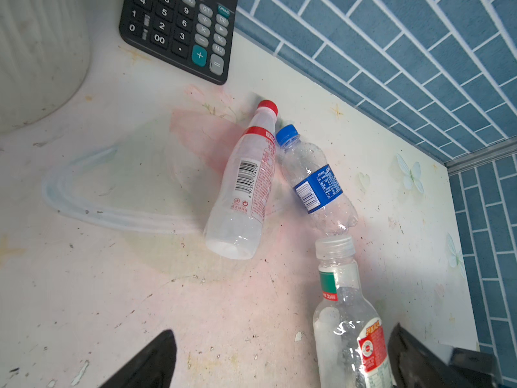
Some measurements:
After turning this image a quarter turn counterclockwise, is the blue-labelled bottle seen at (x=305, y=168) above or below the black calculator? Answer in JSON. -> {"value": "above"}
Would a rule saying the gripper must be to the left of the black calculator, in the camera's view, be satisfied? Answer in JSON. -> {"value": "no"}
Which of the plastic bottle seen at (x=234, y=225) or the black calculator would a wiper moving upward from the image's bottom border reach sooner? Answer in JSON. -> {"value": "the plastic bottle"}
